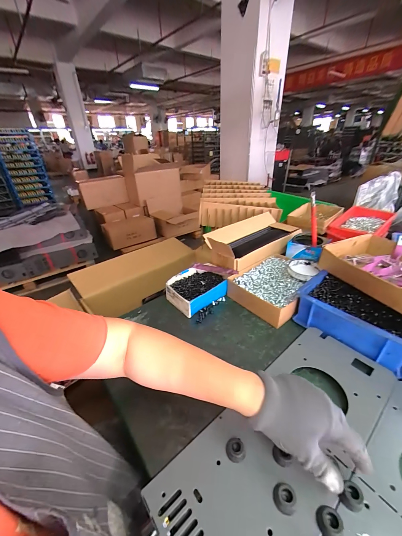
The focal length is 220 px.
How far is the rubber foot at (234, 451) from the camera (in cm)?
28.0
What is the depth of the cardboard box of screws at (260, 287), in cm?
56.7
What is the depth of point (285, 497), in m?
0.236
